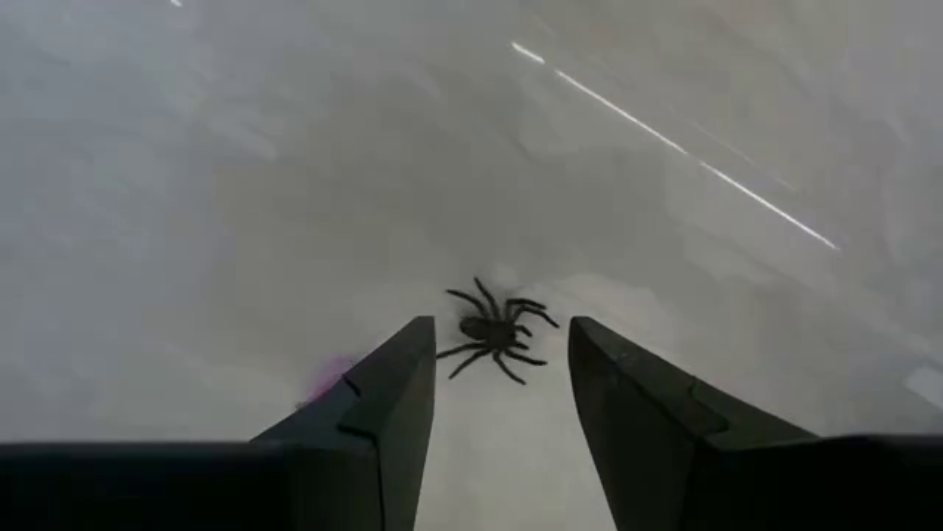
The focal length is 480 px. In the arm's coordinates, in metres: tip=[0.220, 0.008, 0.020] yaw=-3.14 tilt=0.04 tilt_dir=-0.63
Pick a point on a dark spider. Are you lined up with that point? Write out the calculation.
Dark spider: pixel (494, 332)
Going straight down, the gripper lands at: (509, 300)
Gap right in the image ≈ -0.004 m
Gap up in the image ≈ -0.009 m
Image right, in the arm's axes = (cos(yaw), sin(yaw)) = (cos(-3.14), sin(-3.14)) = (-1.000, -0.002)
Image up, in the arm's axes = (-sin(yaw), cos(yaw)) = (0.002, -1.000)
Move = gap right × image right + gap up × image up = -0.004 × (-1.000, -0.002) + (-0.009) × (0.002, -1.000) = (0.004, 0.009) m
Goal = tip + move = (0.220, 0.008) + (0.004, 0.009) = (0.224, 0.017) m
Length of the move = √(0.004² + 0.009²) = 0.010 m
Lined up (within 0.02 m)? 0.010 < 0.02, so yes
